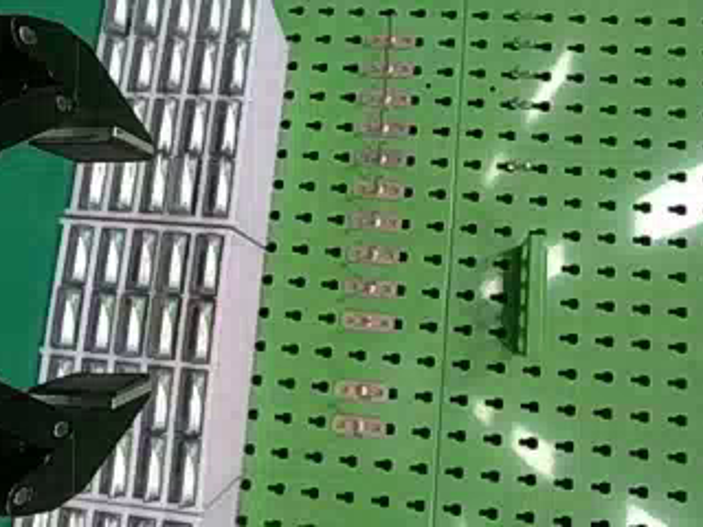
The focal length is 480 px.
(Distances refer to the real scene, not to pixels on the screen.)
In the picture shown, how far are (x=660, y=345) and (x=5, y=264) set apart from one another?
0.823m

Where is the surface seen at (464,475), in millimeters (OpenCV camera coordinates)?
(156, 293, 649)

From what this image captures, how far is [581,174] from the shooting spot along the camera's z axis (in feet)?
2.284

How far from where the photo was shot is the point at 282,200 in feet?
2.396

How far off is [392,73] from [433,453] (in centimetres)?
57.2

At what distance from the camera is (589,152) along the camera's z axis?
2.288ft

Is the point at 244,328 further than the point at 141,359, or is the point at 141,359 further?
the point at 244,328

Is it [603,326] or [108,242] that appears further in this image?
[603,326]

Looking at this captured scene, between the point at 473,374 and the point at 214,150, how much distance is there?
1.503 ft

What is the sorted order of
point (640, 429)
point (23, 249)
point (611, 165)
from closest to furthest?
point (23, 249) < point (640, 429) < point (611, 165)

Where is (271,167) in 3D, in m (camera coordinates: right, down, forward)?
(-0.120, -0.143, 0.714)

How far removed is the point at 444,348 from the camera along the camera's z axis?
0.676m

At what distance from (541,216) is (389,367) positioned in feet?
1.023

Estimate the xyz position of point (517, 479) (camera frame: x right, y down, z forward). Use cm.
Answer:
(23.3, 30.5, 65.9)

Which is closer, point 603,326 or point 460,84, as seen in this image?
point 603,326

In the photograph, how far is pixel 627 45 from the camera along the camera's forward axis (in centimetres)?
71.5

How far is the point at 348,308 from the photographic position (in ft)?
2.285

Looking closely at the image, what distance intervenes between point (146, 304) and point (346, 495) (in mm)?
389

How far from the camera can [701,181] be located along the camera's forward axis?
67.6 centimetres

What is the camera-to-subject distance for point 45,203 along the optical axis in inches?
22.22

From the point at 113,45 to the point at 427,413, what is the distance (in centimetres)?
65.1

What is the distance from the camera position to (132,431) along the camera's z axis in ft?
1.783

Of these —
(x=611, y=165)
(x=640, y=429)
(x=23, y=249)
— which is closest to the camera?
(x=23, y=249)
